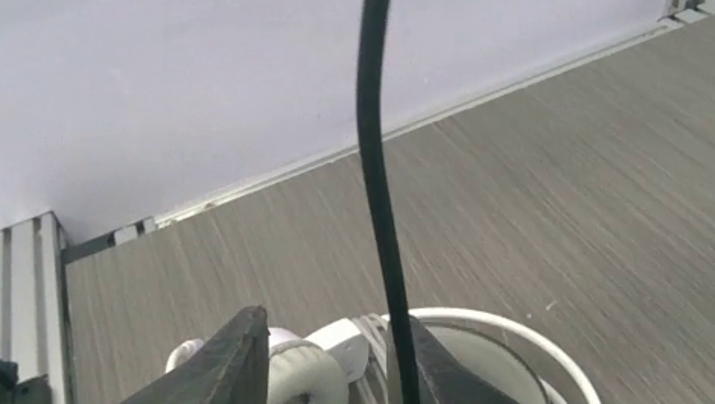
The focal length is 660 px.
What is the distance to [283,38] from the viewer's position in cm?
62.8

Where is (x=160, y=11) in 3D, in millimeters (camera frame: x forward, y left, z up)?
(570, 169, 163)

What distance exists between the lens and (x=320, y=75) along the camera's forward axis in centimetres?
66.5

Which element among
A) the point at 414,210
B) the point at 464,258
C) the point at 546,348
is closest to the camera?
the point at 546,348

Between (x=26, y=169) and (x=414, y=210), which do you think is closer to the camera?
(x=414, y=210)

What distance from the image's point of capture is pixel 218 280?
0.53 metres

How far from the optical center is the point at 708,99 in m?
0.59

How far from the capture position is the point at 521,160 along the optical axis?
57.7 centimetres

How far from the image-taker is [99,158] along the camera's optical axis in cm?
62.6

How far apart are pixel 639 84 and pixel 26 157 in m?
0.57

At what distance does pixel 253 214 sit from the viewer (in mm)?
585

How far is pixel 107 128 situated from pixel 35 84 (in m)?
0.07

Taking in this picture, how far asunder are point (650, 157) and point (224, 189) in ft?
1.32

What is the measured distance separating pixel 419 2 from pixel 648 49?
234 millimetres

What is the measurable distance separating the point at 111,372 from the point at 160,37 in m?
0.29

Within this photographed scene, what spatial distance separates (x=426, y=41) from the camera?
0.69 m

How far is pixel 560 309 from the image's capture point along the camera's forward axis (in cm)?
45.1

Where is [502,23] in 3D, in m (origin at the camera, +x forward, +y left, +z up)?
(0.713, -0.153, 0.187)

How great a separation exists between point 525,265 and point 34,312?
0.40 meters

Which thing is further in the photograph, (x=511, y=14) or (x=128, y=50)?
(x=511, y=14)

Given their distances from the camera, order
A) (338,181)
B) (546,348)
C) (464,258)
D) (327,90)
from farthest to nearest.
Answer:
(327,90) > (338,181) > (464,258) > (546,348)

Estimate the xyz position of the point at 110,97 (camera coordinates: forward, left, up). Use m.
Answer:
(0.597, 0.224, 0.094)

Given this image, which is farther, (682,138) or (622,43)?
(622,43)
